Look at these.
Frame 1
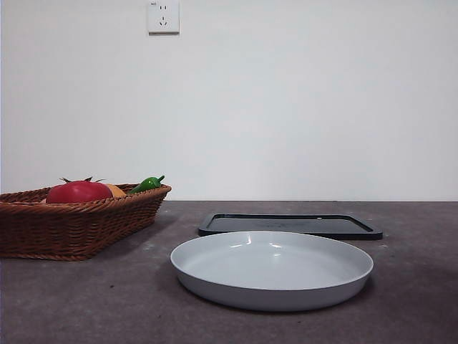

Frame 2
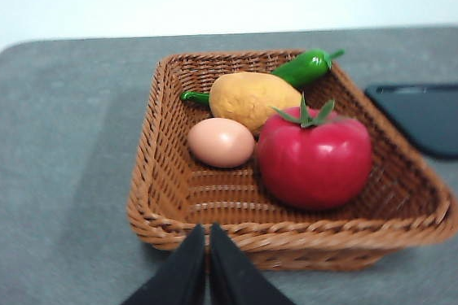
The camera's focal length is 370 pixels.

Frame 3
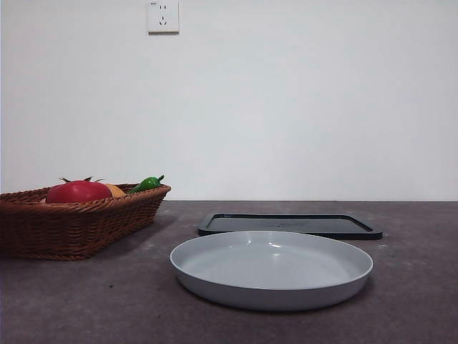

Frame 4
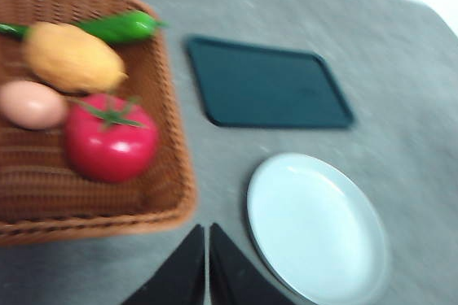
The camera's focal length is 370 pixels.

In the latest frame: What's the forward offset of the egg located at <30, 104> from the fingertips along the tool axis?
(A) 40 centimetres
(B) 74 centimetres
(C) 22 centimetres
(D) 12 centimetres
(C)

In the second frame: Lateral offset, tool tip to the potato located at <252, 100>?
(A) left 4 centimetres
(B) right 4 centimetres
(B)

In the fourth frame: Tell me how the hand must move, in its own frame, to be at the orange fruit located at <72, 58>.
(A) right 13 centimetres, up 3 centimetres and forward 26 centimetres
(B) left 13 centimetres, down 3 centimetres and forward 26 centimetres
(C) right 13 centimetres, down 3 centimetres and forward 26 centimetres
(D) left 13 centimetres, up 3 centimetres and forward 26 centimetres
(D)

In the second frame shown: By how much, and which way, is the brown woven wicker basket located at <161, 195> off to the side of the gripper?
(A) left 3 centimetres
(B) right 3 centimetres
(A)

